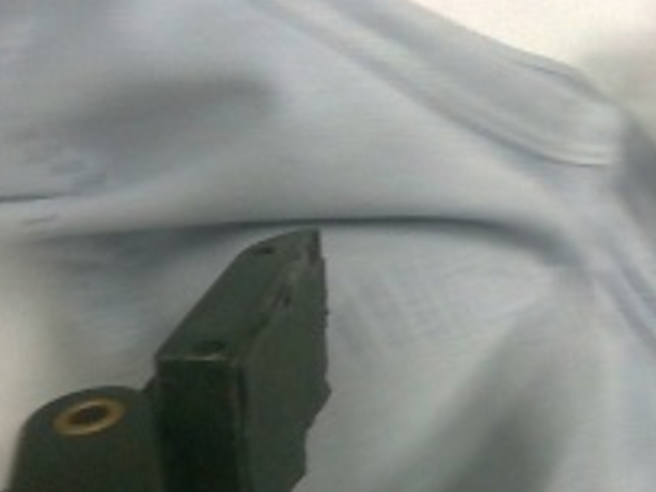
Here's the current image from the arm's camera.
Measured from the camera, the farther of the spot at (17, 297) and the spot at (522, 262) is the spot at (522, 262).
The spot at (461, 117) lies at roughly 22 centimeters from the camera.
The camera sees the spot at (403, 387) at a depth of 17 centimeters.
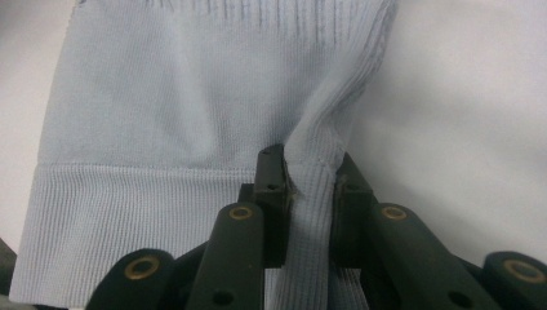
Measured from the camera, the farther of the spot at (505, 43) and the spot at (280, 288) is the spot at (505, 43).
The spot at (529, 194) lies at roughly 10 centimeters from the camera.
The camera sees the spot at (208, 116) at a depth of 12 centimeters.
